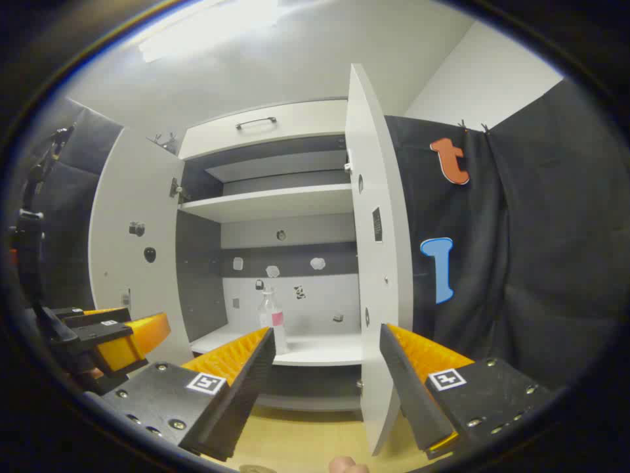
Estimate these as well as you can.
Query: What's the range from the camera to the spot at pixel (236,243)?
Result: 758 mm
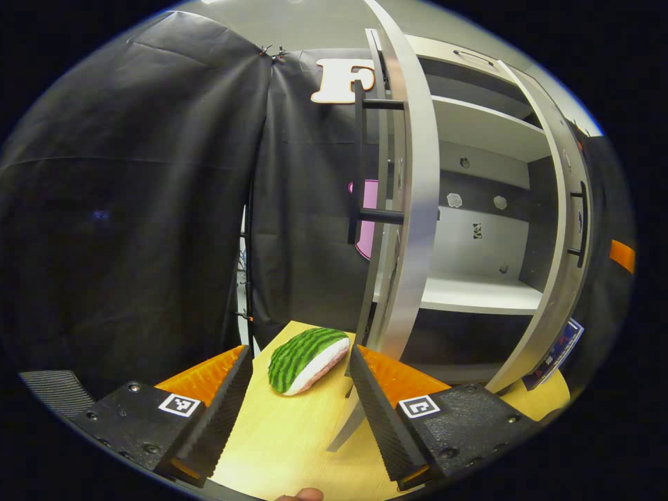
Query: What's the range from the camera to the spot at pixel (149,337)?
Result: 390 mm
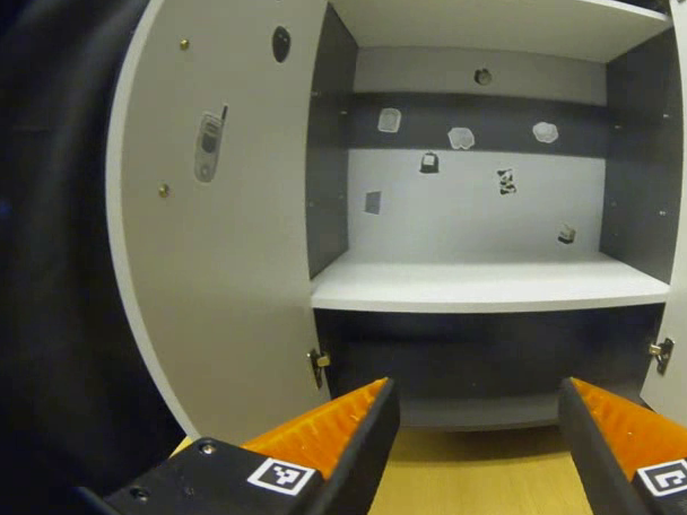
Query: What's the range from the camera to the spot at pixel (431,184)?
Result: 615 mm
